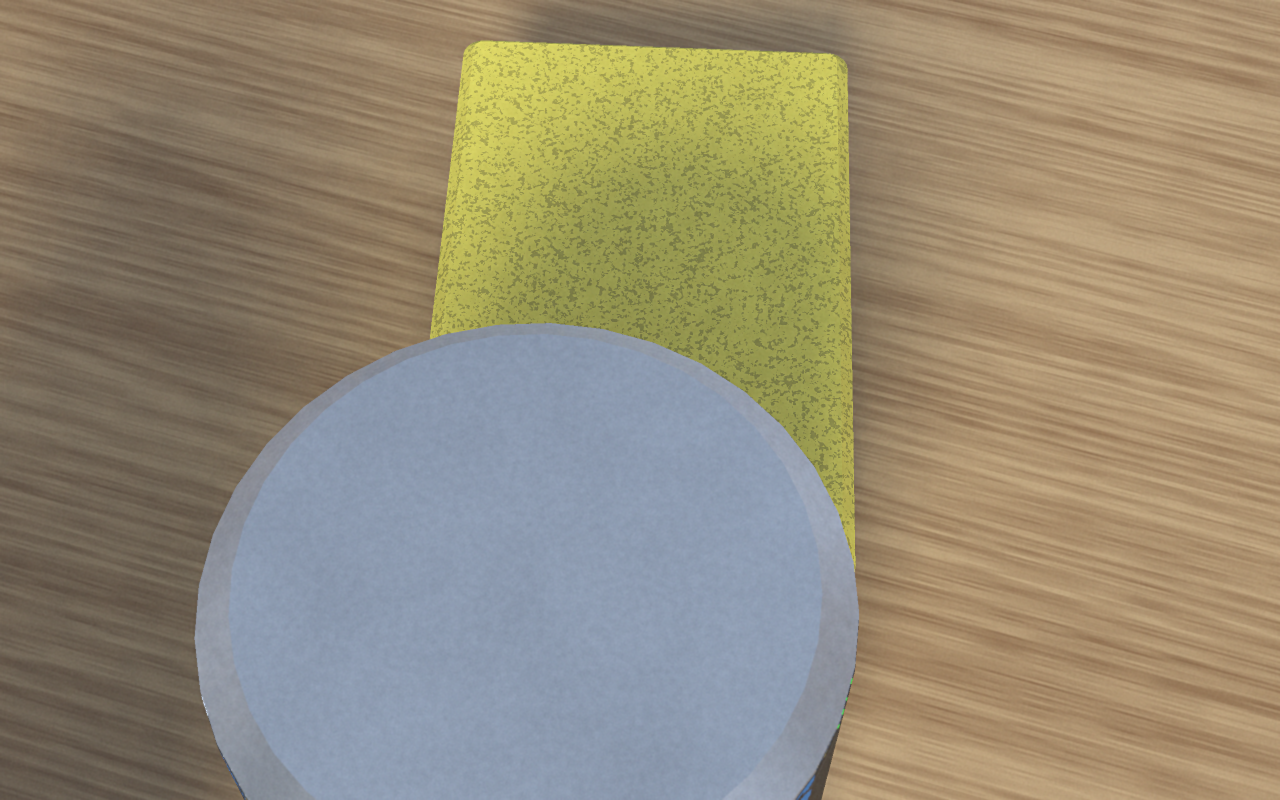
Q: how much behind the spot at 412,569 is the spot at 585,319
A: Looks like 0.117 metres.
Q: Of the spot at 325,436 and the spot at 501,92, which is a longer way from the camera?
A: I'd go with the spot at 501,92.
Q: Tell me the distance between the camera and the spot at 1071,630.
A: 0.318 metres or so.
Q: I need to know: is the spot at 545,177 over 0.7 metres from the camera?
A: no
